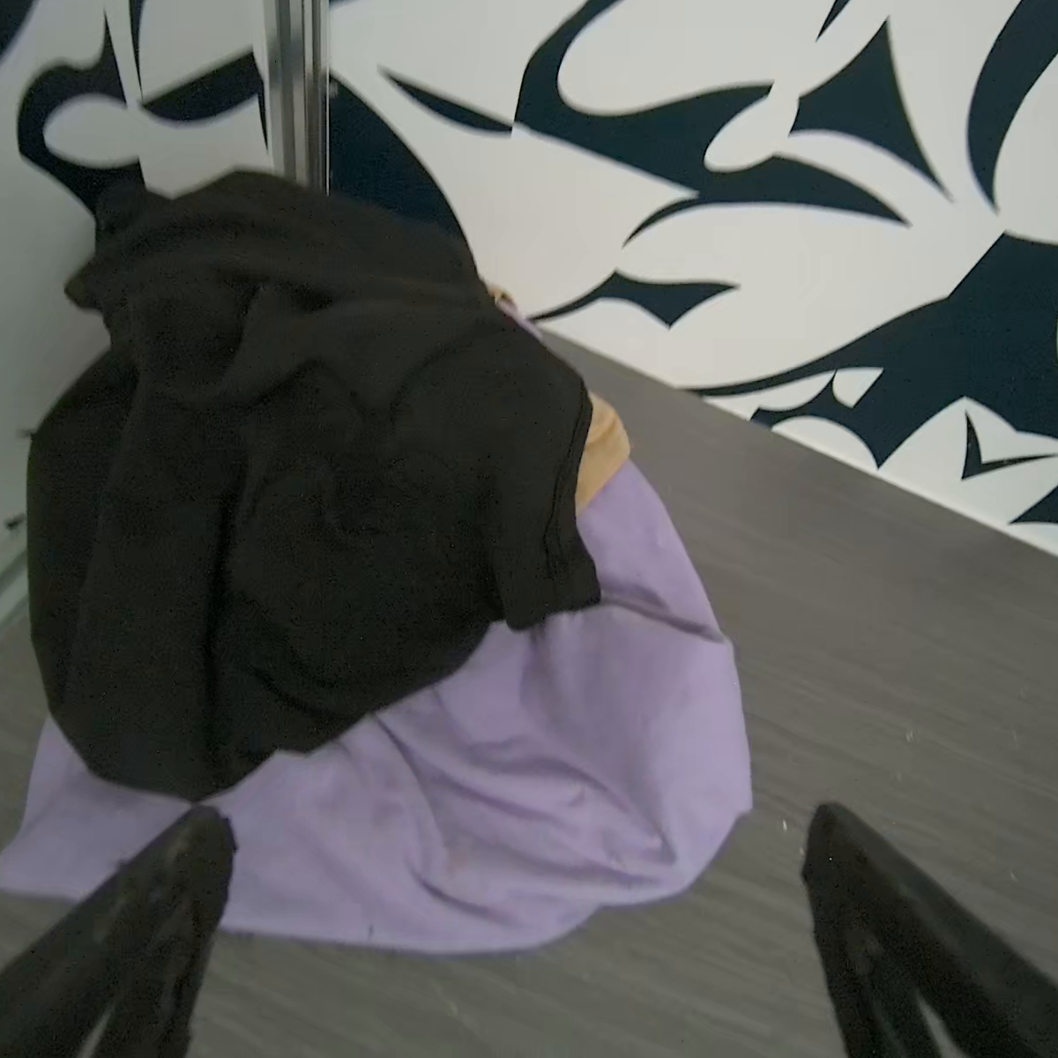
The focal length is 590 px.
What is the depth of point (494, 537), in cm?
29.1
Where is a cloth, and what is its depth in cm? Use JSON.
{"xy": [465, 797], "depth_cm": 27.1}
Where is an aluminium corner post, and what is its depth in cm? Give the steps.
Position in the image: (294, 93)
Opposite edges: (265, 96), (329, 95)
Size in pixels = √((329 − 265)² + (96 − 95)²) = 64 px
Real size ≈ 4.5 cm
Distance = focal length × real size / size in pixels = 590 × 4.5 / 64 = 41.5 cm
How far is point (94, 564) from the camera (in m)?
0.25
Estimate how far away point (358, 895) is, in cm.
24.2
